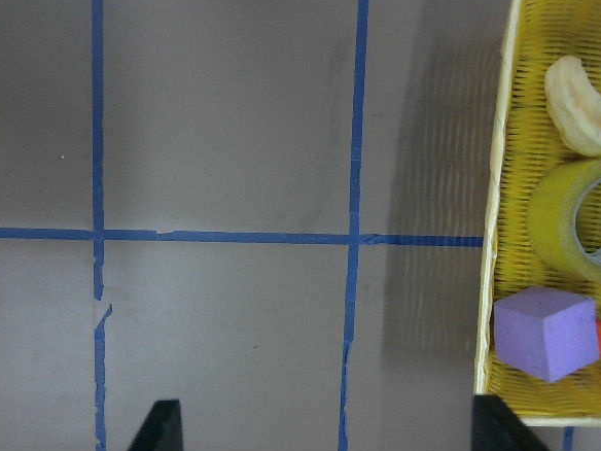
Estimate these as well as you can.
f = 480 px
jaw alignment to the tape seen at 557,199: 221 mm to the right; 63 mm up
the tape seen at 557,199 forward separation from the jaw tips along the approach axis: 266 mm
